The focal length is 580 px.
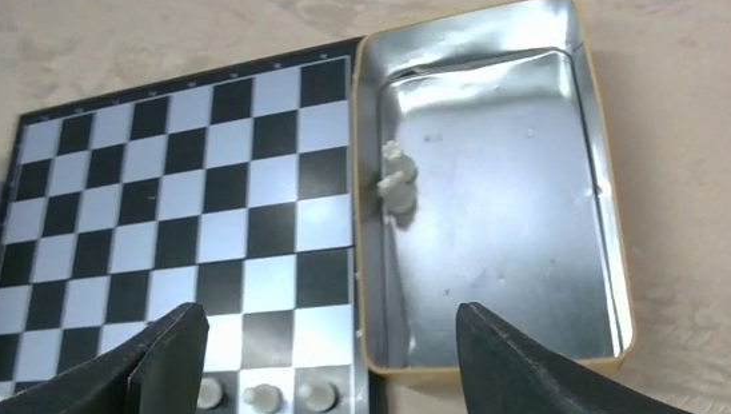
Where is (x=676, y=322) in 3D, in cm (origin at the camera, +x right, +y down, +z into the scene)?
(14.7, 5.5, 27.6)

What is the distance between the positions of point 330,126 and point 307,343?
0.131 m

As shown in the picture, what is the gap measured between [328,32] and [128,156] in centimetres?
16.0

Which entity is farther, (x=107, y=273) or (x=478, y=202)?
(x=107, y=273)

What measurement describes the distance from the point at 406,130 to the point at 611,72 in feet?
0.388

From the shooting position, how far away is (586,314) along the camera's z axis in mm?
283

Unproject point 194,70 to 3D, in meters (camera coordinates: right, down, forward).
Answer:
(-0.126, -0.099, 0.427)

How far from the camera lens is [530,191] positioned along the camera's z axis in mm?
318

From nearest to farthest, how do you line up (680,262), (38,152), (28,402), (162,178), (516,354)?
(28,402), (516,354), (680,262), (162,178), (38,152)

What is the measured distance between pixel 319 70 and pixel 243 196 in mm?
94

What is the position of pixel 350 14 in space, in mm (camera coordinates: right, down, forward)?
(-11, -131, 407)

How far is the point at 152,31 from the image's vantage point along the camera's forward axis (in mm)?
455

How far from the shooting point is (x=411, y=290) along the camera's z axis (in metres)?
0.313

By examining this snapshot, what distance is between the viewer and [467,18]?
32.4 cm

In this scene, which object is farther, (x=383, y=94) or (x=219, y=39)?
(x=219, y=39)

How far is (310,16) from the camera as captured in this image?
16.35 inches

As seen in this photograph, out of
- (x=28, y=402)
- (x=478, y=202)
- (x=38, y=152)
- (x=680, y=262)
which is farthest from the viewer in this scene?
(x=38, y=152)

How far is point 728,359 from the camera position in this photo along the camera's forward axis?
264 mm

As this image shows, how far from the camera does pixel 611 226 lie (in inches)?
11.06

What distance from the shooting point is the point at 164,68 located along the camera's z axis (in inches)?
17.12

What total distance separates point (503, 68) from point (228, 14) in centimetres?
21.2

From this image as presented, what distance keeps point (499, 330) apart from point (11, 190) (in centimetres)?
40.9
